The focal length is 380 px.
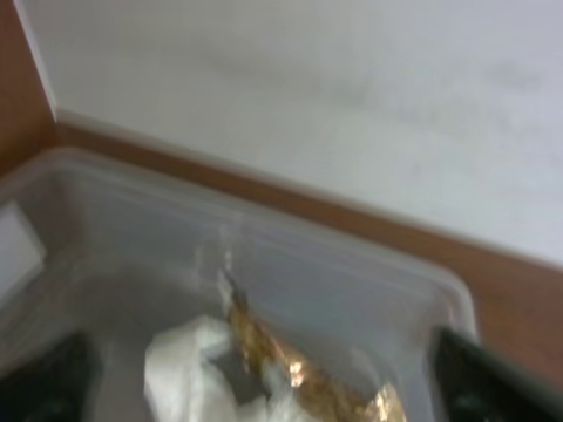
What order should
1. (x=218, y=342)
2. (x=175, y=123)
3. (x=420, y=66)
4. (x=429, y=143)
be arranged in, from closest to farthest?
1. (x=218, y=342)
2. (x=420, y=66)
3. (x=429, y=143)
4. (x=175, y=123)

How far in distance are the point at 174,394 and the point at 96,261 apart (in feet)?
0.58

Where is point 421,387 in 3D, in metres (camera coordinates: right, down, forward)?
(0.105, 0.133, 0.289)

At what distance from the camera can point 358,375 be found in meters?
0.28

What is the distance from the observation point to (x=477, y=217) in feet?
1.31

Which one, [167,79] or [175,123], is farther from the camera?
[175,123]

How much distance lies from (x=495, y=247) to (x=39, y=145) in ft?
1.83

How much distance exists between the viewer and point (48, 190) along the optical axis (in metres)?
0.30

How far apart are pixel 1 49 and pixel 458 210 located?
0.56 meters

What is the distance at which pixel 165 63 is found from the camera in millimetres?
419

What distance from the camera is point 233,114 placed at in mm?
429

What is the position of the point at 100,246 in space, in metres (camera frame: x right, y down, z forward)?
(-0.171, 0.034, 0.351)

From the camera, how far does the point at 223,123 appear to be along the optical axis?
1.454ft

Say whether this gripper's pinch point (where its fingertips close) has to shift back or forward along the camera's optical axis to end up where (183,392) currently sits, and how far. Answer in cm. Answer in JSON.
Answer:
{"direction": "forward", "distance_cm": 12.5}

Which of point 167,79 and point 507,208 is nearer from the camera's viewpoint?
point 507,208

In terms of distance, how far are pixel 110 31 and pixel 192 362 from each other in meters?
0.37

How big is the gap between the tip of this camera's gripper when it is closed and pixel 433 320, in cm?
19.5

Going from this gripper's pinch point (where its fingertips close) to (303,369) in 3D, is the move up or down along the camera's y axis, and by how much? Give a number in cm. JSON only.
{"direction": "down", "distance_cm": 7.0}

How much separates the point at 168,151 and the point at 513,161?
1.257 feet

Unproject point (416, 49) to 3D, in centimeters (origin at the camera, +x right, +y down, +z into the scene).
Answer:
(11.3, -13.5, 32.3)

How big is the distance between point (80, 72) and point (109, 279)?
293 mm

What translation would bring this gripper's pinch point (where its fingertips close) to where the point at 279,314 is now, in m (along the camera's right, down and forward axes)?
(0.003, 0.055, 0.230)

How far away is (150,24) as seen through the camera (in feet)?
1.29

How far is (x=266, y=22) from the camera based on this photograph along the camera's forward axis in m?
0.35

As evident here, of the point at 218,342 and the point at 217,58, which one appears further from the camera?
the point at 217,58

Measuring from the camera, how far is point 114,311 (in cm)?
31.4

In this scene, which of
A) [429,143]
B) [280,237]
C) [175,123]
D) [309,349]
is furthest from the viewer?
[175,123]
